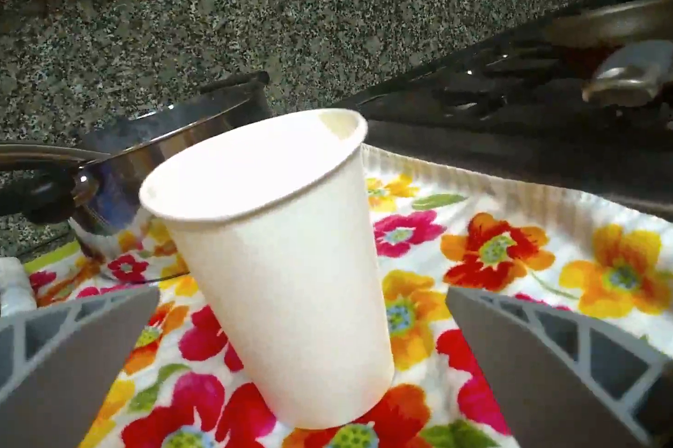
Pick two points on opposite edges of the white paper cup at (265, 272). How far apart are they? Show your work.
Physical size ≈ 12.3 cm
Opposite edges: (249, 125), (282, 420)
Size in the image = √((282 − 249)² + (420 − 125)²) = 297 px
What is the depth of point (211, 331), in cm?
24.9
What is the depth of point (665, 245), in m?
0.166
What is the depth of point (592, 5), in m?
0.740
